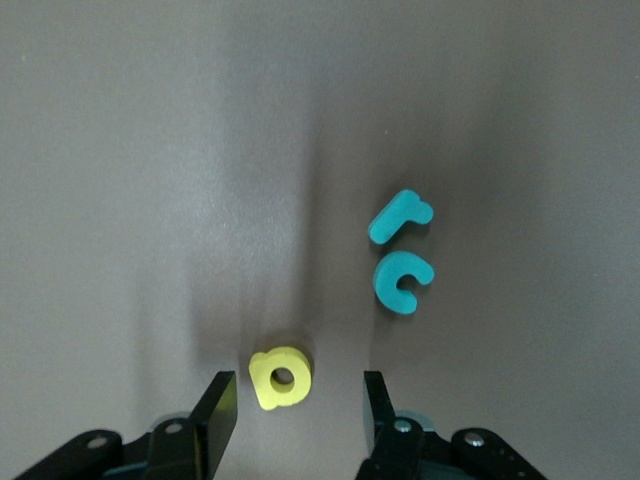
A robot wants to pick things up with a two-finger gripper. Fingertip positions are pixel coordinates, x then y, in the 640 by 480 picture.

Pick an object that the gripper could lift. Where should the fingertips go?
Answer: [[358, 313], [444, 241]]

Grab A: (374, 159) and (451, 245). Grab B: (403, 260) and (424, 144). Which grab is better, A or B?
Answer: A

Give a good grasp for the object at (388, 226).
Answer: [[329, 247], [470, 193]]

